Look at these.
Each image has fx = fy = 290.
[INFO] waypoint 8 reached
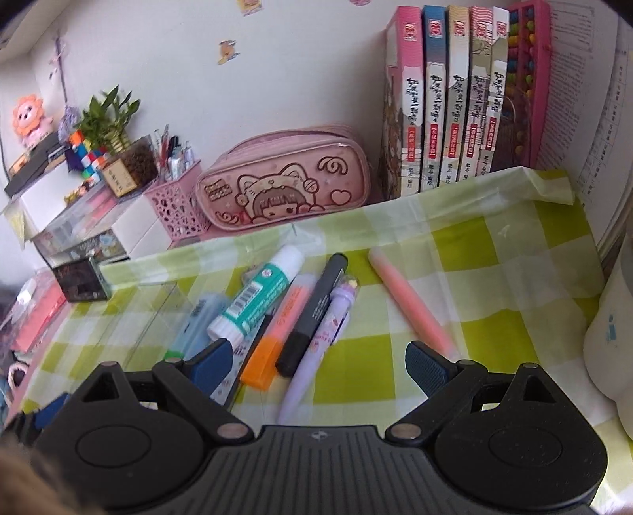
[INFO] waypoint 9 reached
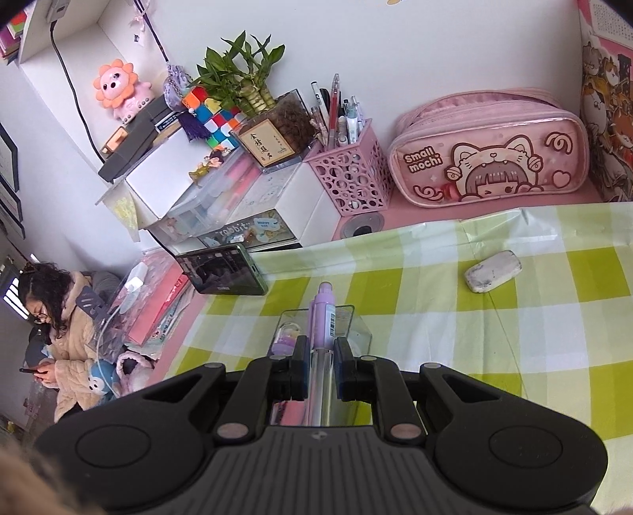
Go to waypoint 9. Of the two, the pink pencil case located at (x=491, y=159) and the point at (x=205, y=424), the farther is the pink pencil case located at (x=491, y=159).
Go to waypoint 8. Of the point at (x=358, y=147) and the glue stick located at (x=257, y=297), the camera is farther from the point at (x=358, y=147).
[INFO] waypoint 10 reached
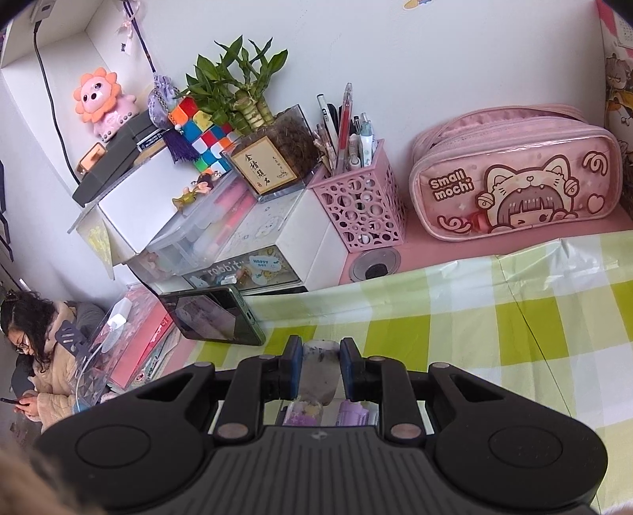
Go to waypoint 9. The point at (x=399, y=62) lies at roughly 25.7 centimeters from the camera.
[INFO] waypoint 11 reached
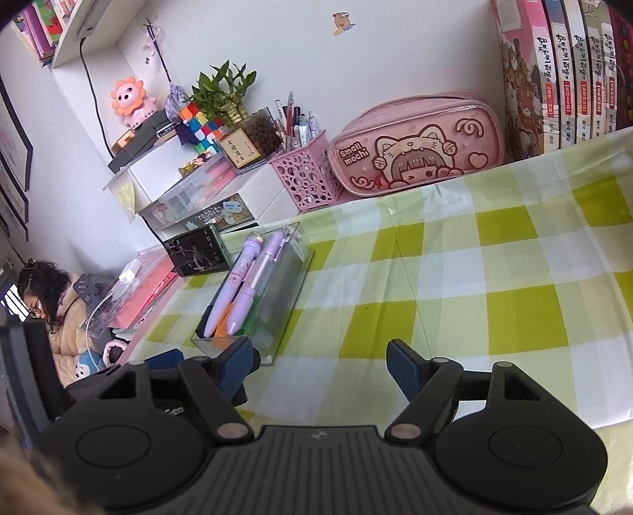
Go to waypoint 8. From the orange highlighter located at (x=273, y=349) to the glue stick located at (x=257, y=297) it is 4.6 centimeters.
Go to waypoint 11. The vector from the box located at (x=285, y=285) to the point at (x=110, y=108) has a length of 48.0 centimeters.
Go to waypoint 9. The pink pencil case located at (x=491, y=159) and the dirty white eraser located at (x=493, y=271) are 11.0 centimeters apart.
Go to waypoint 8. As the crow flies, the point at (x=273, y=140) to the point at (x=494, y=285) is 28.1 centimeters.
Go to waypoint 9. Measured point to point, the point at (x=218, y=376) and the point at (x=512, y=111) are 29.4 centimeters apart.
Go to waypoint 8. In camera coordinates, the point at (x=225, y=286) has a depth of 31.0 centimeters.
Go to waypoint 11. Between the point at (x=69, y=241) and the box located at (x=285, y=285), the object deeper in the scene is the point at (x=69, y=241).
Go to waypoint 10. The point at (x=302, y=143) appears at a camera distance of 29.2 centimeters.
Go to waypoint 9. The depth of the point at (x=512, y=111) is 19.3 centimeters.
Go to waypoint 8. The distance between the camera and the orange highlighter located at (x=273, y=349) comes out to 21.4 centimeters.
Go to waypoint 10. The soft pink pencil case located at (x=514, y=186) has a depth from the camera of 19.8 centimeters.
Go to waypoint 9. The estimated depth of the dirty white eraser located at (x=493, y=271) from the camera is 21.4 centimeters.
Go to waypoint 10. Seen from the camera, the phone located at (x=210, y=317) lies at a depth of 31.6 centimeters.
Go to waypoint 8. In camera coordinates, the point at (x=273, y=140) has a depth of 32.1 centimeters.
